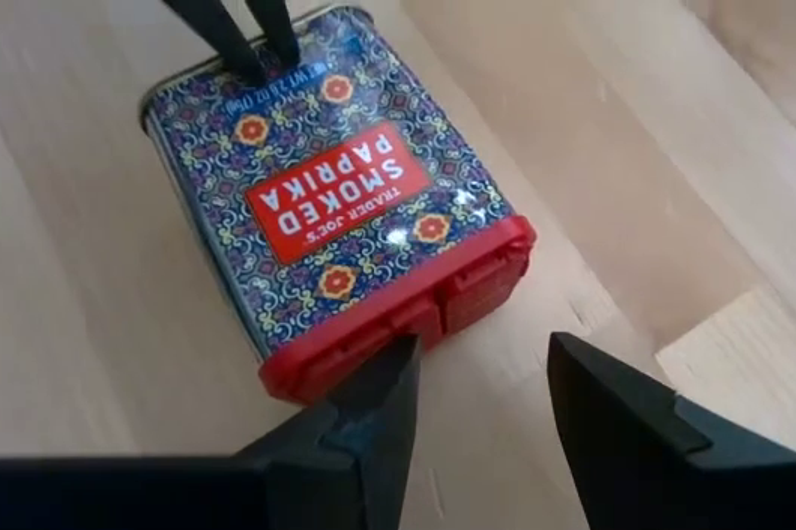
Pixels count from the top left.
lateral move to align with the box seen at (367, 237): Left: 27 millimeters
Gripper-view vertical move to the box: Up
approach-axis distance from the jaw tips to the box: 11 millimeters
